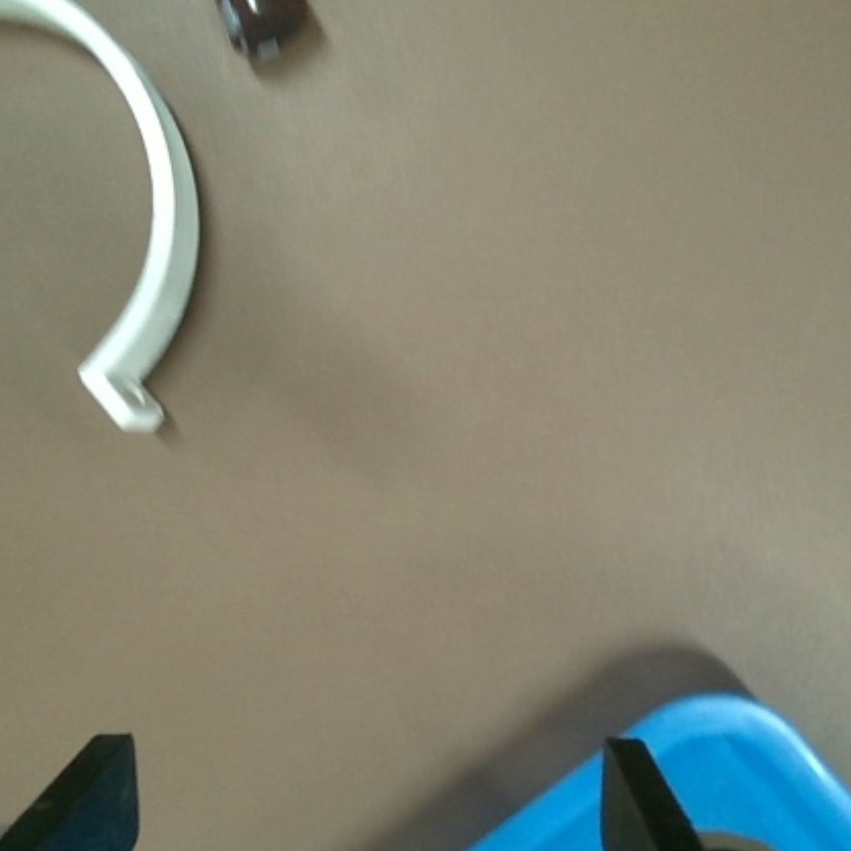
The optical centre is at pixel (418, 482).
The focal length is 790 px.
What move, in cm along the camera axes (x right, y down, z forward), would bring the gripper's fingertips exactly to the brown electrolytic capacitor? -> (-4.1, -21.8, 9.7)
